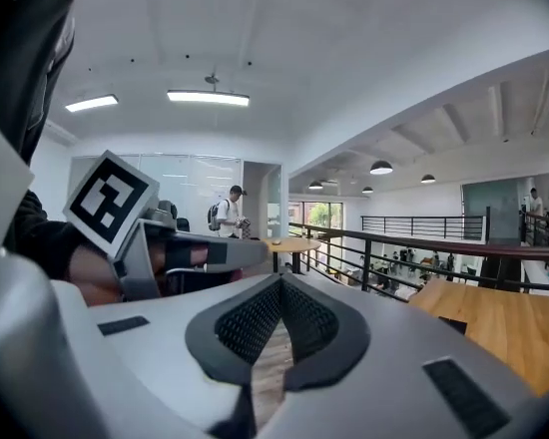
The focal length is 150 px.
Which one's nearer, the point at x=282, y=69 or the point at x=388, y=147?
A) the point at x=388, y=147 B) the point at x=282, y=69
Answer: B
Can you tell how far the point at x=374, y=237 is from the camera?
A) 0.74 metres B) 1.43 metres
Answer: B
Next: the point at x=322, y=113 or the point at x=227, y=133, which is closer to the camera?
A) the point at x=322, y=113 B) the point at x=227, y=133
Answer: A
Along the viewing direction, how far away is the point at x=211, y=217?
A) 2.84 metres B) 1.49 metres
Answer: A
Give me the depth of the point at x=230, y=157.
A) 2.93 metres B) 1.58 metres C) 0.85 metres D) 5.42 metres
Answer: A
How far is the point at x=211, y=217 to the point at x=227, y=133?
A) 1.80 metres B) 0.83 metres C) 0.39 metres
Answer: A
